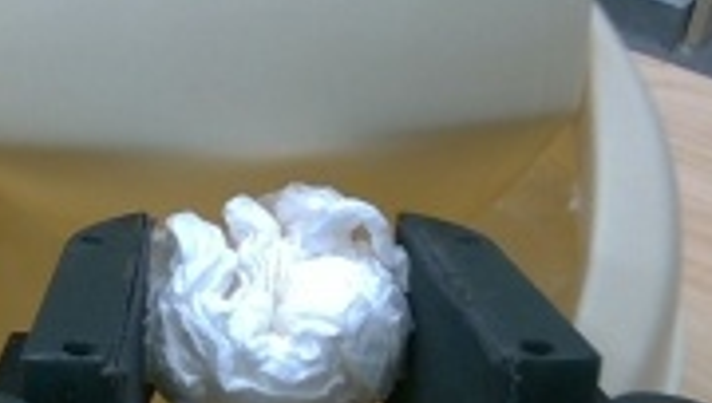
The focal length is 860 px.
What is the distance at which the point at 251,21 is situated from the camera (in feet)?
0.32

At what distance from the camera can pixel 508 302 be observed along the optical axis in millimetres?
83

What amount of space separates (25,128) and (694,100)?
375mm

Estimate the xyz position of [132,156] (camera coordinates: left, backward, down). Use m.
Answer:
(0.026, -0.098, -0.005)

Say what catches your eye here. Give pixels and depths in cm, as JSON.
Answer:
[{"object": "crumpled paper wad", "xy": [278, 314], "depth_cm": 9.0}, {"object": "open bin", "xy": [630, 231], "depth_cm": 11.4}]

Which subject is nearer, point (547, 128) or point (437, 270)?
point (437, 270)

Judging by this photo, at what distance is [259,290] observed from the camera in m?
0.09

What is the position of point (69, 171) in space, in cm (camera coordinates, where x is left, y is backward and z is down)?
(3.2, -9.2, -0.3)

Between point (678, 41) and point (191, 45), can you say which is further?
point (678, 41)

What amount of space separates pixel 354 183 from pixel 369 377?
2.1 cm

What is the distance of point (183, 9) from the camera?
96mm

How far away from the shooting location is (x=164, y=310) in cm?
9.0

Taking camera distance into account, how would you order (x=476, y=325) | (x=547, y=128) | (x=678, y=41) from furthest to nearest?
(x=678, y=41), (x=547, y=128), (x=476, y=325)

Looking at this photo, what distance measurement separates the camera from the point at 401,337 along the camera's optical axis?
0.306ft

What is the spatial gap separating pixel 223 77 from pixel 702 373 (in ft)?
0.83

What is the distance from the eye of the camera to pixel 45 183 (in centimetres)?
9.9

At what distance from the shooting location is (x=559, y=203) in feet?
0.43
